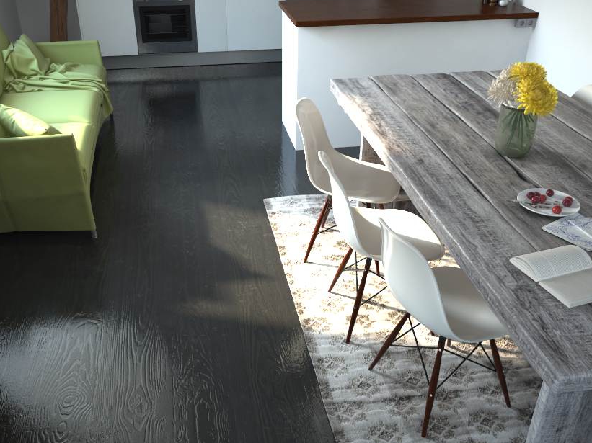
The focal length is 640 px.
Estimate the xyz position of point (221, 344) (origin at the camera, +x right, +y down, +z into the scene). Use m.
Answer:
(-0.33, 0.54, 2.77)

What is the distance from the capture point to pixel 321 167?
334 cm

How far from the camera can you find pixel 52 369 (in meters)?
2.61

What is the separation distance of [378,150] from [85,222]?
1716mm

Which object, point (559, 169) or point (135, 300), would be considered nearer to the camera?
point (559, 169)

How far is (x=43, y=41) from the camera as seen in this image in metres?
6.84

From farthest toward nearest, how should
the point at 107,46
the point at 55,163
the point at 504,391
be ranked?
the point at 107,46 → the point at 55,163 → the point at 504,391

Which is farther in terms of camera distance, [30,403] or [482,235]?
[30,403]

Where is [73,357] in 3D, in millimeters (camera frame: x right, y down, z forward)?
(-946, 580, 2679)

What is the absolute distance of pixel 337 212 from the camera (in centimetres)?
265

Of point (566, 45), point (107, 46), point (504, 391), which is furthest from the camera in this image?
point (107, 46)

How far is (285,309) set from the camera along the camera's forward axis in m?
3.00

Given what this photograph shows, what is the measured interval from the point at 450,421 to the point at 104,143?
3359mm

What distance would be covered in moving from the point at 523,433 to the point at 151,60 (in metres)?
5.28

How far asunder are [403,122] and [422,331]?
0.96 meters

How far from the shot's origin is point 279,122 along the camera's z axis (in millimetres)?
5157

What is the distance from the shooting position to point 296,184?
417cm

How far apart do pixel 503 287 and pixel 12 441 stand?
1.79 meters

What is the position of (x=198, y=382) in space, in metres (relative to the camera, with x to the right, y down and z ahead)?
(-0.40, 0.65, 2.56)

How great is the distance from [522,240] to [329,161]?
91cm

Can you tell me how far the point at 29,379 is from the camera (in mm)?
2557

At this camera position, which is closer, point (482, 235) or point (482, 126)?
point (482, 235)

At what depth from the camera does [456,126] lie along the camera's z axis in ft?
9.59
